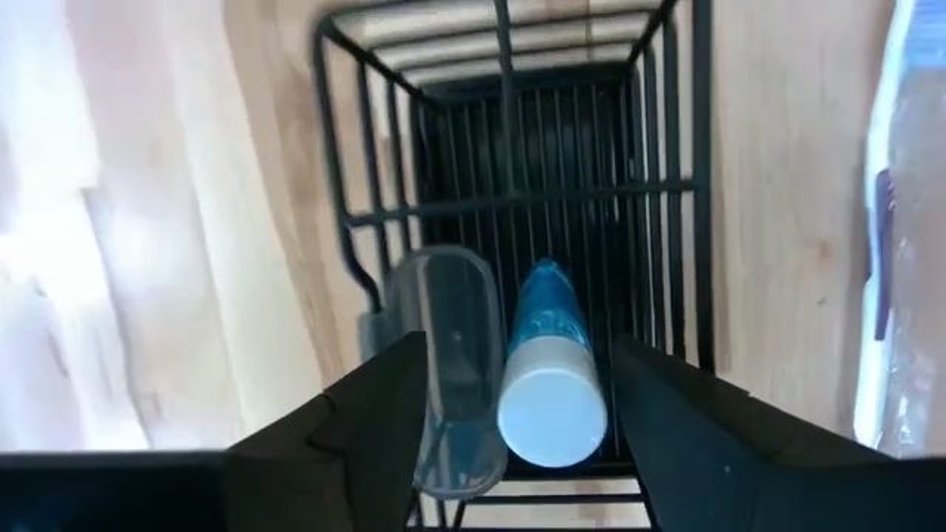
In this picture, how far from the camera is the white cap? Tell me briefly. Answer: Its depth is about 9.8cm.
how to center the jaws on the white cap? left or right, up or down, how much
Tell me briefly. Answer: About 0.6cm right and 0.6cm down.
